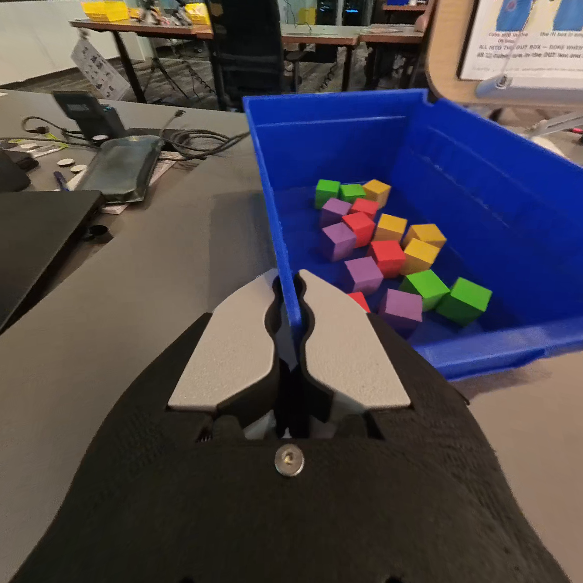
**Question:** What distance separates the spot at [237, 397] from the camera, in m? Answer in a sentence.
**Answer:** Seen from the camera, the spot at [237, 397] lies at a depth of 0.065 metres.

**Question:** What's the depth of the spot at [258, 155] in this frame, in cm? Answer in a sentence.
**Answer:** Along the camera's viewing axis, the spot at [258, 155] is 17.7 centimetres out.

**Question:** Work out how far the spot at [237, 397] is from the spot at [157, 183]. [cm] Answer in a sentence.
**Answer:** The spot at [237, 397] and the spot at [157, 183] are 45.7 centimetres apart.

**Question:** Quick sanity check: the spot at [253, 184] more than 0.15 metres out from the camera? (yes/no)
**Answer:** yes

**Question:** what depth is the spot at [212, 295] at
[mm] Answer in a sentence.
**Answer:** In camera coordinates, the spot at [212, 295] has a depth of 224 millimetres.

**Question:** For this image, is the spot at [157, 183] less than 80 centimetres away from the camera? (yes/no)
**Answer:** yes

